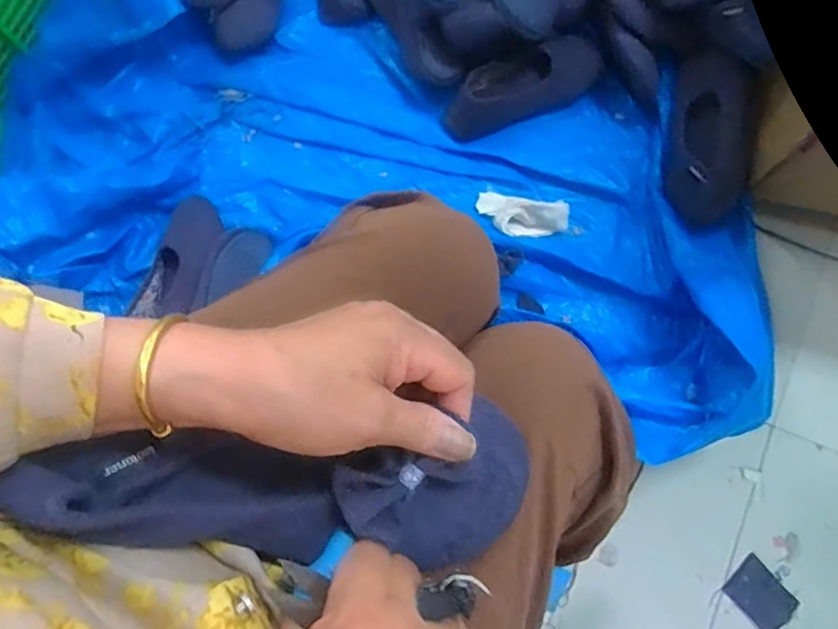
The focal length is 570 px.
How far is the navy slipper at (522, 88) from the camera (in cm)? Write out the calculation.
Edge pixels: (442, 117), (601, 57)
Actual size across the line of sight ≈ 25.1 cm
Size in pixels = √((601 - 442)² + (117 - 57)²) = 170 px
Depth = focal length × actual size / size in pixels = 570 × 25.1 / 170 = 84.2 cm
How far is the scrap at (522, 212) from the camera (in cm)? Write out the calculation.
Edge pixels: (477, 210), (568, 223)
Actual size across the line of sight ≈ 13.2 cm
Size in pixels = √((568 - 477)² + (223 - 210)²) = 92 px
Depth = focal length × actual size / size in pixels = 570 × 13.2 / 92 = 81.8 cm
